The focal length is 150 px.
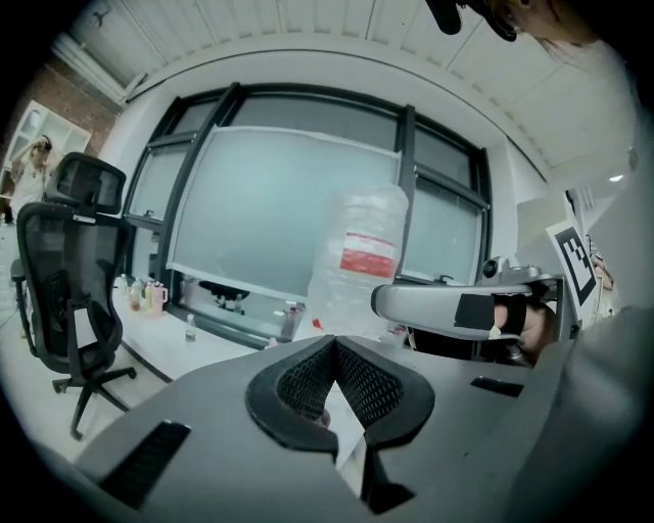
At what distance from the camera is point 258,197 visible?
975mm

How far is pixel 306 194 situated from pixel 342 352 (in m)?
1.04

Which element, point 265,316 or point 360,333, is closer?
point 360,333

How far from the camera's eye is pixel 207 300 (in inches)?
41.61

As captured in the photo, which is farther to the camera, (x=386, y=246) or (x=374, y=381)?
(x=386, y=246)

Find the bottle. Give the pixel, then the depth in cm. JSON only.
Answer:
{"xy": [361, 254], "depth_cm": 39.3}

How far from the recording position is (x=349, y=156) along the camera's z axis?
1000mm

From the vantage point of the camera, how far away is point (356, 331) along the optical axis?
0.43m

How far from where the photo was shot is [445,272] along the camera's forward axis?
1.02 metres

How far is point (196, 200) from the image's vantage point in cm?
95.2

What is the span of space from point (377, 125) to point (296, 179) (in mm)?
901

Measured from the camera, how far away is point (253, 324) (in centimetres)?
106.7

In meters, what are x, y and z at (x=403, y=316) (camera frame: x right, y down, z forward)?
(0.042, 0.032, 0.080)

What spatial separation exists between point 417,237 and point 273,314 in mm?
1178

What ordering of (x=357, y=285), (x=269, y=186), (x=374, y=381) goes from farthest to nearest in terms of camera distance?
(x=269, y=186) > (x=357, y=285) > (x=374, y=381)

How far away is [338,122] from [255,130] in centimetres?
68.8

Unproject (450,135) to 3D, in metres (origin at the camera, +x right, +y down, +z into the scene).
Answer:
(1.179, -1.219, 1.024)

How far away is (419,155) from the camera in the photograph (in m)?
1.06
